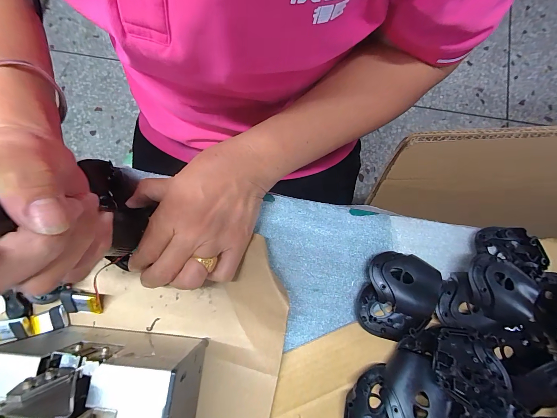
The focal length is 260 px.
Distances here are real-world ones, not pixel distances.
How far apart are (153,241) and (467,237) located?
0.927 ft

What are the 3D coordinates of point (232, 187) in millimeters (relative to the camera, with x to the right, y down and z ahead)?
(-39, -18, 219)

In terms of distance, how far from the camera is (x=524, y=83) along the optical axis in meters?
1.079

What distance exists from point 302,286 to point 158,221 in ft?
0.459

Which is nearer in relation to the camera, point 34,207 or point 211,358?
point 34,207

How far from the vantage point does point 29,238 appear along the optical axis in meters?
0.119

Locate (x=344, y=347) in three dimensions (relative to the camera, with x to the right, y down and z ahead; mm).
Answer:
(59, 124, 236)

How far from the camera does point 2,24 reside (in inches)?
8.27

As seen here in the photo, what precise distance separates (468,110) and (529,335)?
111.1cm

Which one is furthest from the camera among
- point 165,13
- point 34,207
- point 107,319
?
point 107,319

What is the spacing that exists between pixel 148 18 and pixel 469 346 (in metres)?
0.331

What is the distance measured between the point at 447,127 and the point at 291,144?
1.092 m

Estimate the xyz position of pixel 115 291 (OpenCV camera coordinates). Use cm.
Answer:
(-15.2, 7.7, 24.6)

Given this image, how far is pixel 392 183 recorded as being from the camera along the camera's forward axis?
995 millimetres

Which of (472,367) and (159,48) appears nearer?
(159,48)

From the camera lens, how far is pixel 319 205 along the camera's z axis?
0.265 meters

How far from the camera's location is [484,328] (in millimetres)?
223

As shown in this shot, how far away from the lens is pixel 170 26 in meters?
0.160

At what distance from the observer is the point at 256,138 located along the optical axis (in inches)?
9.10

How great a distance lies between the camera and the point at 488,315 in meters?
0.220

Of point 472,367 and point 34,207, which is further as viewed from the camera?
point 472,367

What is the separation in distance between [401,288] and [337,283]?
0.183 ft

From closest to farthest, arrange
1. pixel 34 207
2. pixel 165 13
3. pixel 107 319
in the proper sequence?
pixel 34 207 → pixel 165 13 → pixel 107 319
